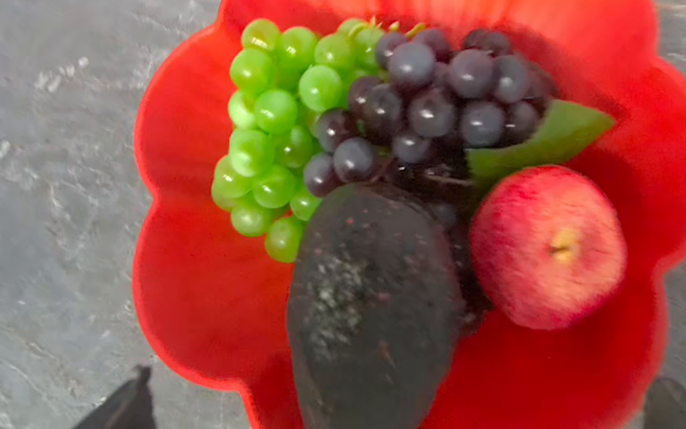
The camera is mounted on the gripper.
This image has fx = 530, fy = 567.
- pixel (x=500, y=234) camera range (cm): 19.4
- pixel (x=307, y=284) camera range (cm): 17.5
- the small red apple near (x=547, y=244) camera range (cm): 18.6
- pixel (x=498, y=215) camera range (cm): 19.6
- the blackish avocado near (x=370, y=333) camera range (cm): 16.6
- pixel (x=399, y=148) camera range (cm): 20.9
